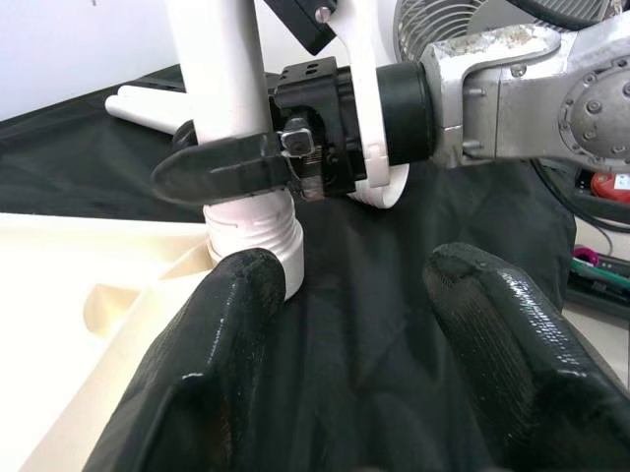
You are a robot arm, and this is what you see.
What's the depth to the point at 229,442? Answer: That's 0.065m.
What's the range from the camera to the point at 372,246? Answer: It's about 0.277m away.
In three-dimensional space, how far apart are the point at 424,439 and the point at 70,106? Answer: About 0.517m apart.
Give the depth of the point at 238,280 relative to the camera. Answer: Around 0.079m.
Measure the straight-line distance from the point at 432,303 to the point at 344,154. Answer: Roughly 0.088m in a straight line.
